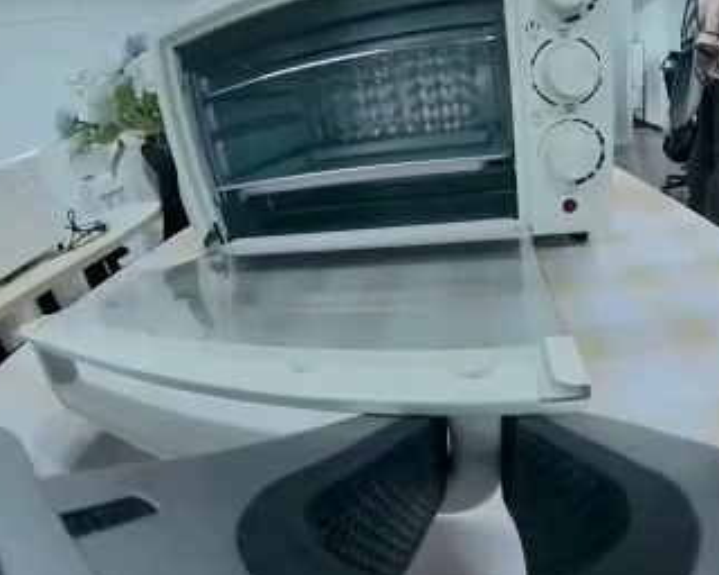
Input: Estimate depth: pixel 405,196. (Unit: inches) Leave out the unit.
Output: 12.5
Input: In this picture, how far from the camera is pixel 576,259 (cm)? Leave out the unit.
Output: 27.3
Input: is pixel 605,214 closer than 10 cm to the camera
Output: no
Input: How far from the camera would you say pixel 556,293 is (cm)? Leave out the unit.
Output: 24.3
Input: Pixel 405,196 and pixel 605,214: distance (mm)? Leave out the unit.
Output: 183
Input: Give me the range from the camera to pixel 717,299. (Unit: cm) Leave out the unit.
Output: 16.5
